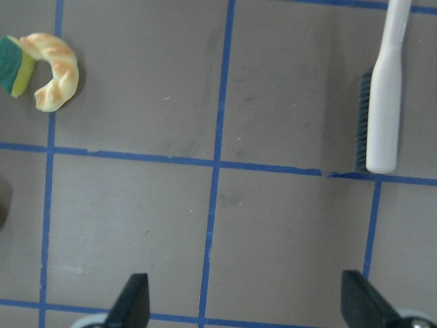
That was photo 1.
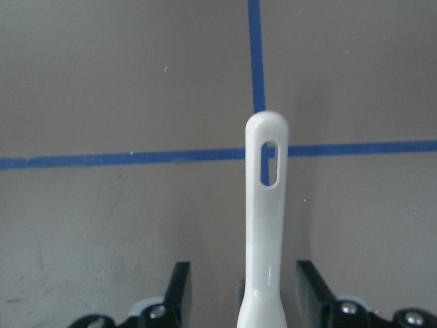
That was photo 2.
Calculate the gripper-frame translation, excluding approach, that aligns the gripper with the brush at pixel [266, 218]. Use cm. right 1.8cm / up 1.8cm
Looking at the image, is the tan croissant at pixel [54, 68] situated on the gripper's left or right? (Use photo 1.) left
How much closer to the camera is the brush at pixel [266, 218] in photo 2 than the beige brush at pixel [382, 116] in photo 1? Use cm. 19.0cm
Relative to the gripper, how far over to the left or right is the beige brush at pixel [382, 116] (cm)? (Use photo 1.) right 19.0cm
